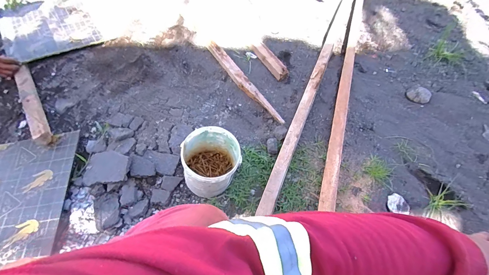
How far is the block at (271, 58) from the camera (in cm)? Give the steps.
Opposite edges: (255, 43), (285, 77)
Actual size ≈ 21.4 cm
Apparent size = √((285 − 255)² + (77 − 43)²) = 45 px
Focal length ≈ 250 px
Distance from the camera = focal length × actual size ÷ apparent size = 250 × 21.4 ÷ 45 = 118.9 cm
